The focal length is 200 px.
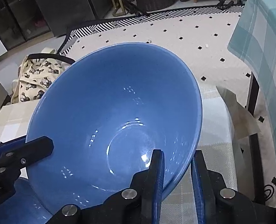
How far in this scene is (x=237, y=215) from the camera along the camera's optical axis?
59mm

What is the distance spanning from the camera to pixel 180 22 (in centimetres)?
115.2

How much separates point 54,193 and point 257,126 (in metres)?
0.49

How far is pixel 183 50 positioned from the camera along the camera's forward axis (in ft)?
3.13

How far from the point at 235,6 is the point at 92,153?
1422 mm

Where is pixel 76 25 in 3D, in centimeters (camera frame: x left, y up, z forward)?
(55.3, 72.3, 152.1)

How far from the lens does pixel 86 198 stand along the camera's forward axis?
0.550ft

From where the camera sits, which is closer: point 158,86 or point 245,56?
point 158,86

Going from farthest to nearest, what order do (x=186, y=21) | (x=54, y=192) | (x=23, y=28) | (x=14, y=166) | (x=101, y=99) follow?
1. (x=23, y=28)
2. (x=186, y=21)
3. (x=101, y=99)
4. (x=54, y=192)
5. (x=14, y=166)

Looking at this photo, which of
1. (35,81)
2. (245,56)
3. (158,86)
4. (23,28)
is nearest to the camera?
(158,86)

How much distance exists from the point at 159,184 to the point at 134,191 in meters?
0.01

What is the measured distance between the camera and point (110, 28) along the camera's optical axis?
1380 millimetres

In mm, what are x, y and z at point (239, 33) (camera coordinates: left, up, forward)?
(-250, 203, 422)

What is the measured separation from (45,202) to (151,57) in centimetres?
16.2

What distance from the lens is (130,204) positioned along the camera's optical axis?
75 millimetres

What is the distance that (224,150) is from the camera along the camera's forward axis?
0.743ft

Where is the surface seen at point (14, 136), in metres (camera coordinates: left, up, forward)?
(0.290, -0.056, 0.387)

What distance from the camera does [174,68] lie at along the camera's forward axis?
0.540 ft

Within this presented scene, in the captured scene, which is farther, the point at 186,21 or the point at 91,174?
the point at 186,21

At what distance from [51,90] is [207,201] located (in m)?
0.19

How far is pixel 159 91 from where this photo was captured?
0.19 m

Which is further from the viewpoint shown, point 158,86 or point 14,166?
point 158,86

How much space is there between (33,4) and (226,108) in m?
1.95
